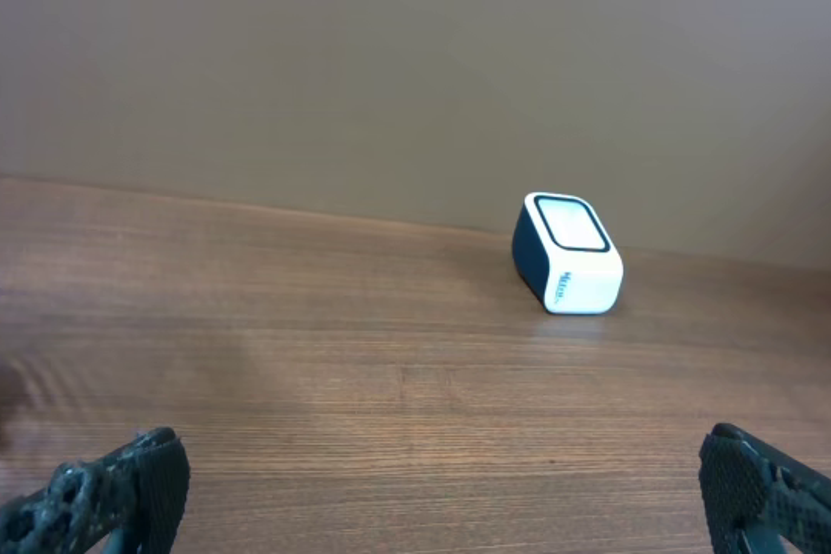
By how much, and which way, is the white barcode scanner located at (565, 254) off to the side of the gripper? [inches] right by 4.7
How far must you still advance to be level with the white barcode scanner located at (565, 254)? [inches] Just the number. 15.3
